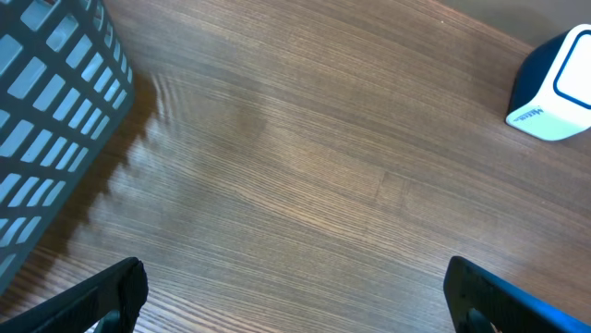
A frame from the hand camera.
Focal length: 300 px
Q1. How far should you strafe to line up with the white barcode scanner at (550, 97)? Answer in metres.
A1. right by 0.318 metres

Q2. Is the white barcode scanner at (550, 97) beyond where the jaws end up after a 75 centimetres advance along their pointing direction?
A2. no

